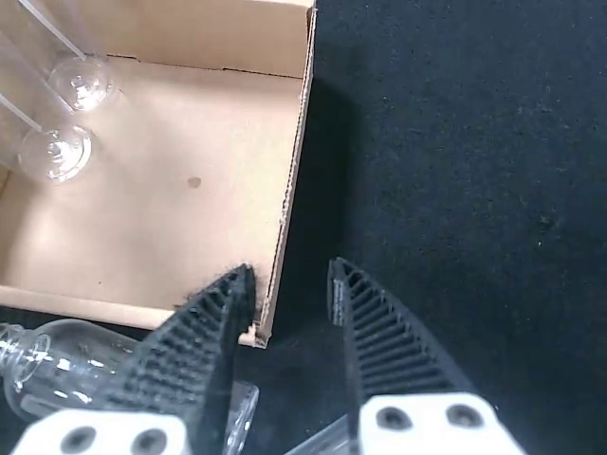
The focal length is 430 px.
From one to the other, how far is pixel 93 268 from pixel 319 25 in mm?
186

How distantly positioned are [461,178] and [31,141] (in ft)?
0.758

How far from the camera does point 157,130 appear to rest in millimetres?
236

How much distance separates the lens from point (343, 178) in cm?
22.5

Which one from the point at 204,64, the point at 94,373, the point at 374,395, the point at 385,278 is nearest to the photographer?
the point at 374,395

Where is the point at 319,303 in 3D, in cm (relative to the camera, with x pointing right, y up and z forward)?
(1.0, -3.9, 20.4)

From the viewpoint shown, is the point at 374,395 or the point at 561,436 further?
the point at 561,436

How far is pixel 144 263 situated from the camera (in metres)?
0.212

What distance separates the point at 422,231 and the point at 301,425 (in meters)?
0.106

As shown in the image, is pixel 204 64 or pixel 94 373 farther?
pixel 204 64

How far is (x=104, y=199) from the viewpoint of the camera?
224 millimetres

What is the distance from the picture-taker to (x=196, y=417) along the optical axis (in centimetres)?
8.3

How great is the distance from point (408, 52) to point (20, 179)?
0.737 ft

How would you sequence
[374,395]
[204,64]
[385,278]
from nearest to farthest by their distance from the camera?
[374,395], [385,278], [204,64]

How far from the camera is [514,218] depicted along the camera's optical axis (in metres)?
0.214

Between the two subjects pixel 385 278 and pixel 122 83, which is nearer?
pixel 385 278

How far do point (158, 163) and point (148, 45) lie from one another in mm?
67

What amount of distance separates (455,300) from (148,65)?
211 mm

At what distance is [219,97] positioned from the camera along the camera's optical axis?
242mm

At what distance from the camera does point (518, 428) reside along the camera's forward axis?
184mm

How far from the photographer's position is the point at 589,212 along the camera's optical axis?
21.4 cm

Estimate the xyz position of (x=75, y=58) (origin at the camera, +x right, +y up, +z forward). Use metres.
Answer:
(-0.126, 0.093, 0.246)

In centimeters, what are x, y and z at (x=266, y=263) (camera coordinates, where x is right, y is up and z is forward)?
(-1.6, -2.0, 21.0)
